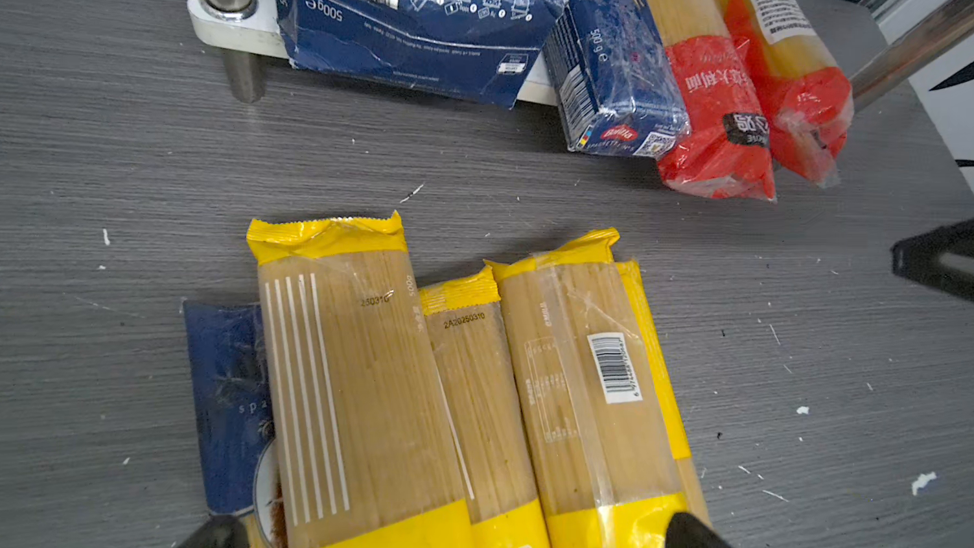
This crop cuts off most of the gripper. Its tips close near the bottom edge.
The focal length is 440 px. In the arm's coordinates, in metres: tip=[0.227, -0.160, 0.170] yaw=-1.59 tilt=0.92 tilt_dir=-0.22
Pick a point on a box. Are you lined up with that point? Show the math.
Box: at (426, 6)
Spot straight below the gripper: (379, 524)
Error right in the image ≈ -0.001 m
Error up in the image ≈ 0.210 m
Image right, in the arm's axes = (cos(yaw), sin(yaw)) = (cos(-1.59), sin(-1.59)) = (-0.019, -1.000)
Image up, in the arm's axes = (-sin(yaw), cos(yaw)) = (1.000, -0.019)
Move = error right × image right + error up × image up = -0.001 × (-0.019, -1.000) + 0.210 × (1.000, -0.019) = (0.210, -0.003) m
Target = tip + move = (0.227, -0.160) + (0.210, -0.003) = (0.437, -0.163) m
Distance to move = √(0.210² + (-0.003)²) = 0.210 m
Lined up (within 0.02 m)? 0.210 ≥ 0.02, so no
